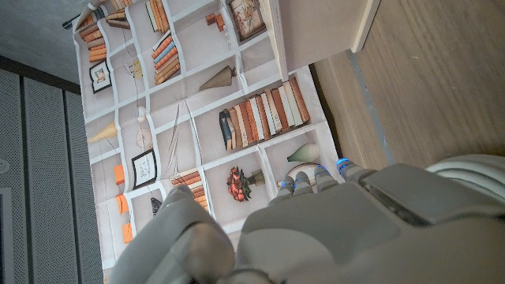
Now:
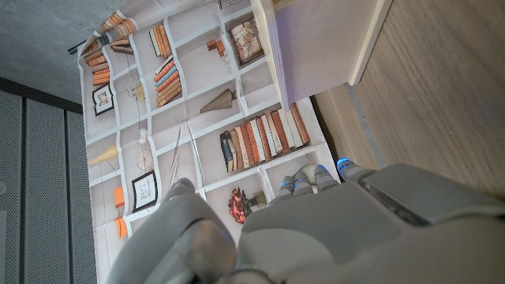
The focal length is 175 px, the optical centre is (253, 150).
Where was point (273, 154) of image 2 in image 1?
[272, 132]
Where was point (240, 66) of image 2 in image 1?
[240, 42]
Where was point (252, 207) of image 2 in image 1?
[250, 186]
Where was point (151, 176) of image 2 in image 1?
[150, 154]
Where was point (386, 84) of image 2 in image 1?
[389, 45]
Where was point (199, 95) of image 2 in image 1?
[198, 73]
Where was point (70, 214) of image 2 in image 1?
[73, 193]
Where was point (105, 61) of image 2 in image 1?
[101, 37]
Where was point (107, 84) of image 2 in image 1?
[104, 60]
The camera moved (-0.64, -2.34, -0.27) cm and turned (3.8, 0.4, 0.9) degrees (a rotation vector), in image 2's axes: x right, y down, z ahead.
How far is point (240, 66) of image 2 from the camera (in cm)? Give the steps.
In image 1: (240, 42)
Lens distortion: small, but non-square pixels can throw off triangulation
Depth by eye ≈ 59.6 cm
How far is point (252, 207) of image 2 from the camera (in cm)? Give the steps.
In image 1: (250, 186)
Lens distortion: small
Without the rotation = (250, 186) rotated by (-3.8, -0.4, -0.9) degrees = (249, 198)
Parallax in y = 198 − 207 = -9 px, too small to triangulate
Depth by eye ≈ 50.1 cm
